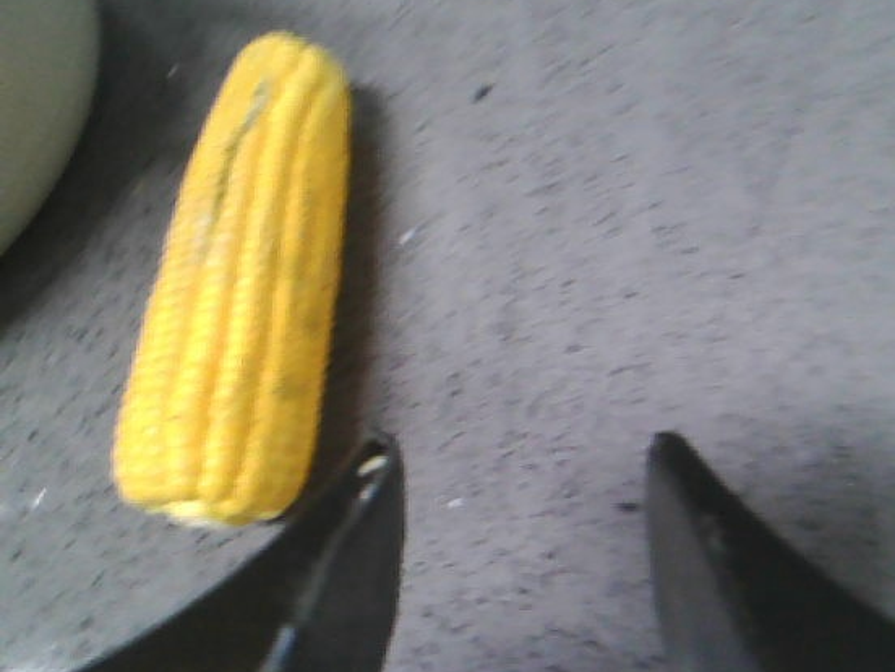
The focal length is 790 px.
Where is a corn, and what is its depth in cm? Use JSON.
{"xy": [224, 387], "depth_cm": 19.5}
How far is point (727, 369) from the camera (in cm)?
23.7
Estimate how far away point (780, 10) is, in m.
0.29
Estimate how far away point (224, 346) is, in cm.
19.9
